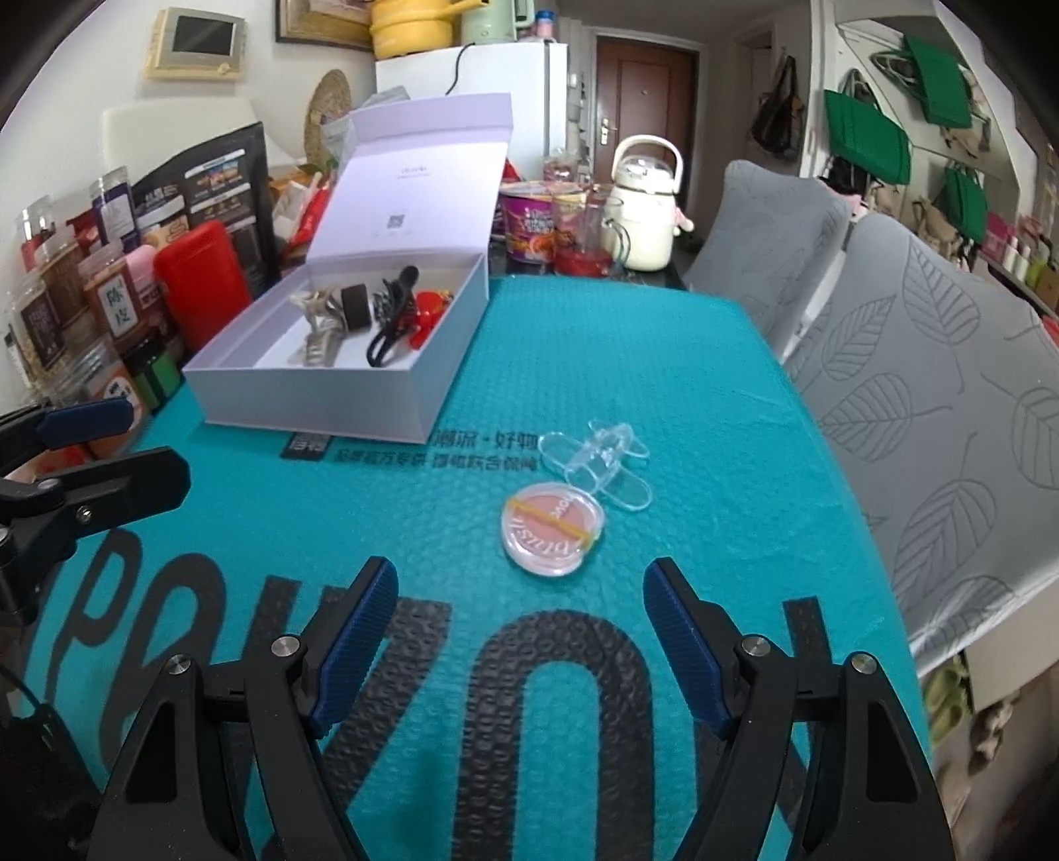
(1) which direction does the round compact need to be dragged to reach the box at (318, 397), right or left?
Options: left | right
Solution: left
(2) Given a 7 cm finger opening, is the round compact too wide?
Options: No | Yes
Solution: No
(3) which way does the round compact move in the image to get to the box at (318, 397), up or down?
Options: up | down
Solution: up
